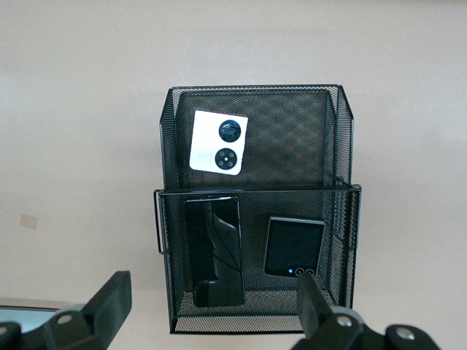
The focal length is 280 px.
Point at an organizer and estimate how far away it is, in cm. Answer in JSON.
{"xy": [255, 190], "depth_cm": 34.1}
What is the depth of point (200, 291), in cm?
40.1
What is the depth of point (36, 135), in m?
0.484
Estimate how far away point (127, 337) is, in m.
0.557
